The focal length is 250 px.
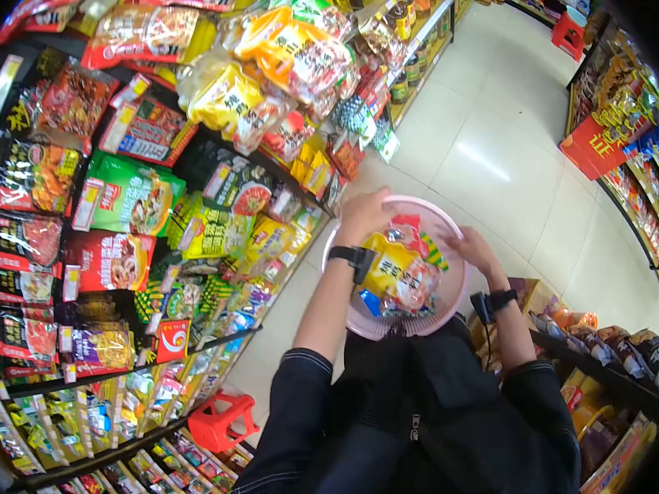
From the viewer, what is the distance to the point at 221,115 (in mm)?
395

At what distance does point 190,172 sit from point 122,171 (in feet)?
0.925

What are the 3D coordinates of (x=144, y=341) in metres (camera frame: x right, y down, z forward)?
(-0.699, 0.356, 0.726)

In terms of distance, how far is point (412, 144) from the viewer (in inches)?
54.88

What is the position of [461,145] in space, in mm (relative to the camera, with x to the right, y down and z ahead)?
(817, -623, 1323)

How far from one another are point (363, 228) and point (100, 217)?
59.8cm

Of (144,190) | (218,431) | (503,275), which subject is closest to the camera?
(503,275)

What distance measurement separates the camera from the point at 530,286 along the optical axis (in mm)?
889

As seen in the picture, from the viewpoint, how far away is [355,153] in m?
1.270

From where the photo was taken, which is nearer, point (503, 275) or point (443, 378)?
point (443, 378)

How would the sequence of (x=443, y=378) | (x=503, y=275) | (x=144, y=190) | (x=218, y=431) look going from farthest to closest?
(x=218, y=431), (x=144, y=190), (x=503, y=275), (x=443, y=378)

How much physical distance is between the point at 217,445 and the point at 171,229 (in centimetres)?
145.7

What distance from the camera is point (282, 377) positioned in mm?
349

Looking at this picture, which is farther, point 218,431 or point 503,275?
point 218,431

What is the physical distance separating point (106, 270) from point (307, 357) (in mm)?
572

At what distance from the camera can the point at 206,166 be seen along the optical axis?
69.3cm

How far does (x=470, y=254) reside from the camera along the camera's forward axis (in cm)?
45.5

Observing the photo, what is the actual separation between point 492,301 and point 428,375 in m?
0.222

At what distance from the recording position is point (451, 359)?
36.3cm

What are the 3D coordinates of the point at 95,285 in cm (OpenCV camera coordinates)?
(-62.8, 9.9, 46.1)

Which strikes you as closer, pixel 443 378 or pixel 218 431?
pixel 443 378

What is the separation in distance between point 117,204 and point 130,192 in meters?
0.045

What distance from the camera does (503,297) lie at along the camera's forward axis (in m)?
0.403
